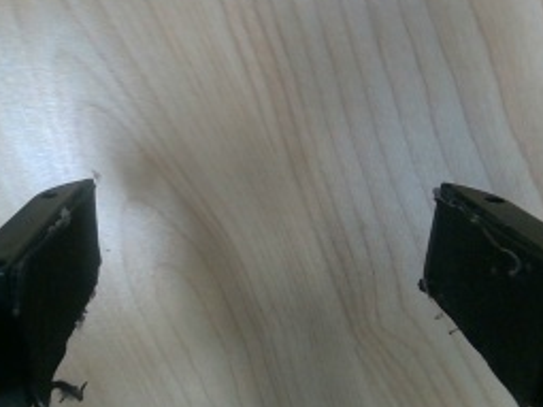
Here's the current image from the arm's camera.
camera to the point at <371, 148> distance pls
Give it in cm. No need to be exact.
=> 14 cm
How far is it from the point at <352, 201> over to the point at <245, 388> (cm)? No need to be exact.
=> 7 cm
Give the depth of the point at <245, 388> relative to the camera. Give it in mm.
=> 149 mm
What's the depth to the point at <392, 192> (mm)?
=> 144 mm
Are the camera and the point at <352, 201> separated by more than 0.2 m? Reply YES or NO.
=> NO
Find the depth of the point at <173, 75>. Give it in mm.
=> 125 mm
